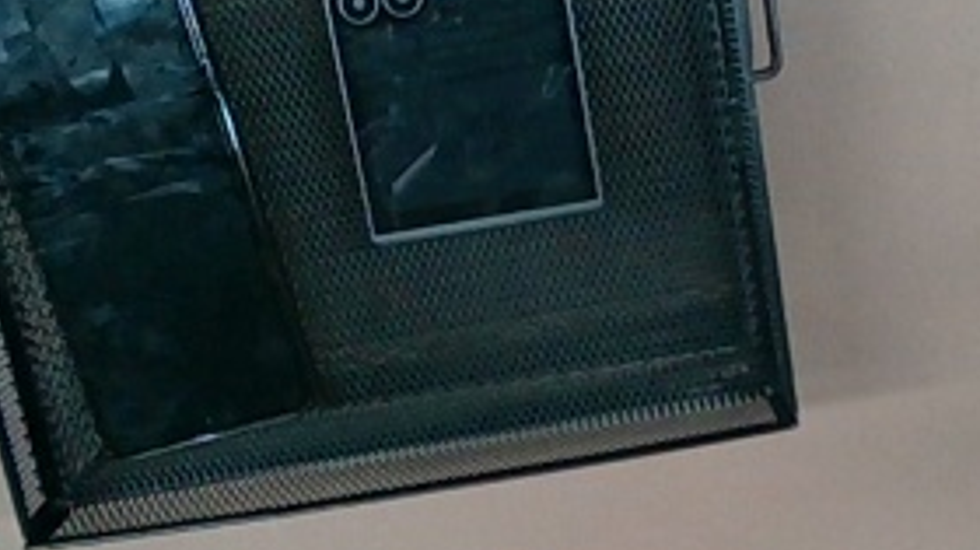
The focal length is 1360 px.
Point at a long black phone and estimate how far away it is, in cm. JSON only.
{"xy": [96, 92], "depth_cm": 40.8}
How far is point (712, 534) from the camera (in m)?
0.59
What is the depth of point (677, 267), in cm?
53.2
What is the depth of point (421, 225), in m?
0.42
